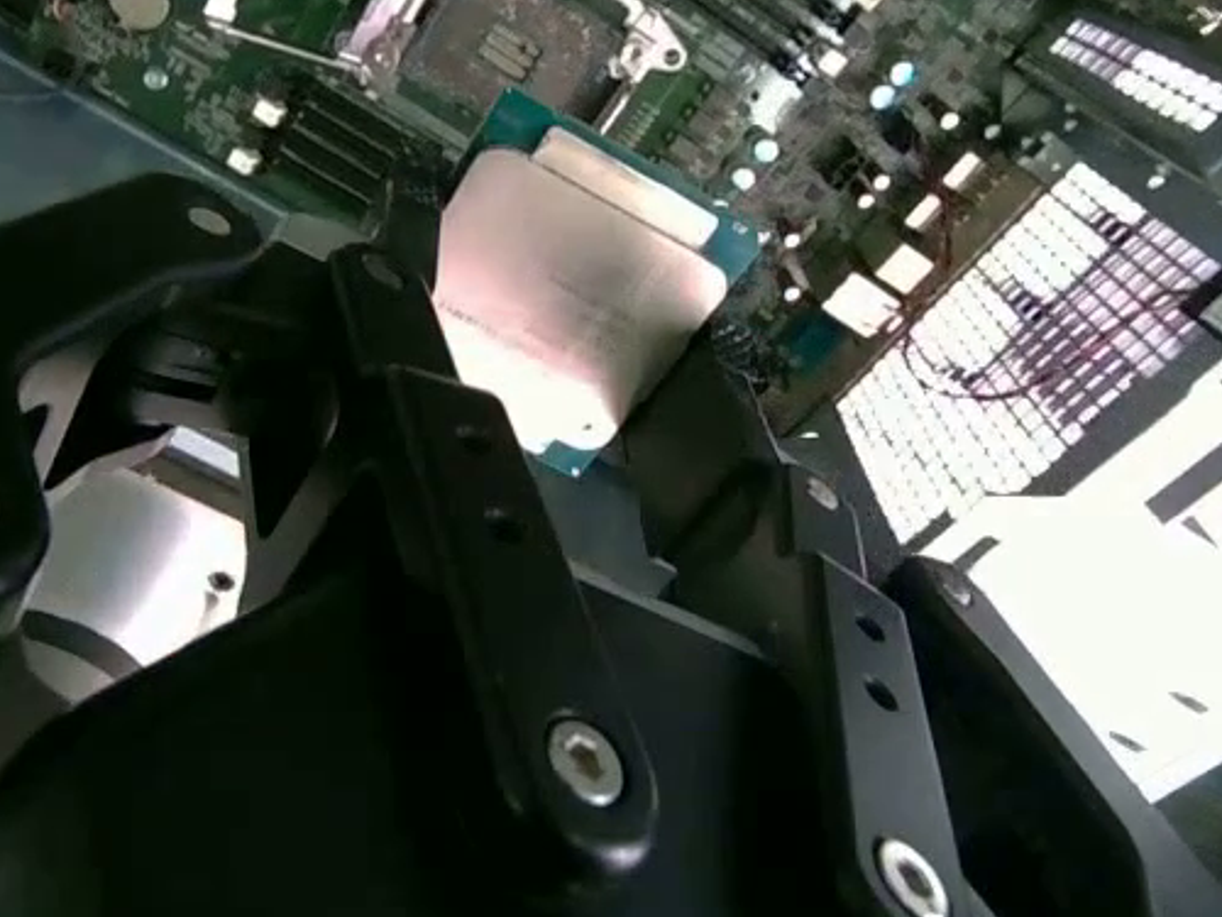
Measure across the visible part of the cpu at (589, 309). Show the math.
Real size ≈ 4.2 cm
Endpoints: (451, 200), (666, 369)
Size in pixels = sqrt((666 - 451)^2 + (369 - 200)^2) = 273 px
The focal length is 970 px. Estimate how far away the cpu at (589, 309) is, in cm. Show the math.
Distance from the camera = focal length * real size / size in pixels = 970 * 4.2 / 273 = 14.9 cm
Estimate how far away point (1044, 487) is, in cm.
23.9
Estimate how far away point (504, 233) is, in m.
0.14
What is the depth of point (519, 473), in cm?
8.6
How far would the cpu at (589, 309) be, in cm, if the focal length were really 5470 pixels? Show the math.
Distance from the camera = focal length * real size / size in pixels = 5470 * 4.2 / 273 = 84.2 cm
